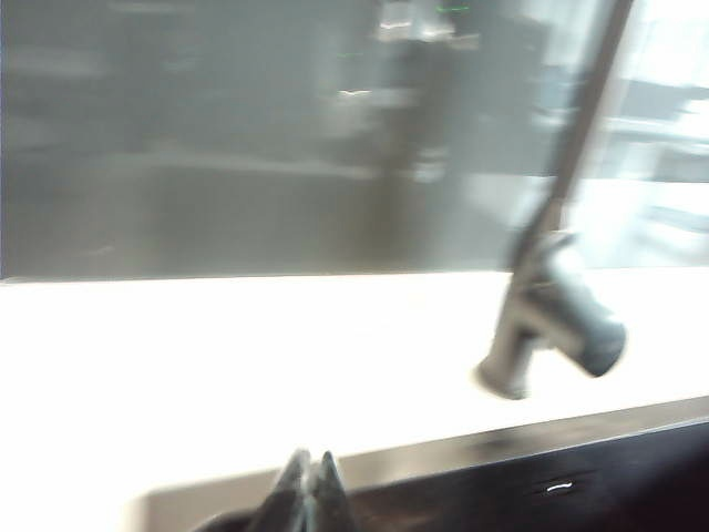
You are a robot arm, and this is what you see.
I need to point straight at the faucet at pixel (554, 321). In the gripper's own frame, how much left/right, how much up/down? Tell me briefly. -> It's 120 millimeters right and 93 millimeters down.
